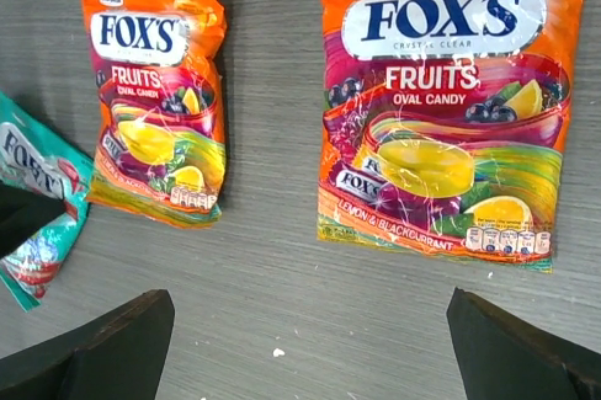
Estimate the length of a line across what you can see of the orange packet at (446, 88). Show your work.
Real span ~ 12.5 cm
Endpoints: (325, 71), (570, 106)
Span in the image = sqrt((570 - 325)**2 + (106 - 71)**2) = 247 px
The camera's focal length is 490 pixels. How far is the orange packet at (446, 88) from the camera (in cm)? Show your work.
Distance = focal length * real span / span in the image = 490 * 12.5 / 247 = 24.8 cm
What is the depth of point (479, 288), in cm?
28.1
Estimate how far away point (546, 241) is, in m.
0.242
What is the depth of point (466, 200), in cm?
25.0
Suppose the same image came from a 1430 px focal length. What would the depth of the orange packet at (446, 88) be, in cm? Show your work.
Distance = focal length * real span / span in the image = 1430 * 12.5 / 247 = 72.4 cm
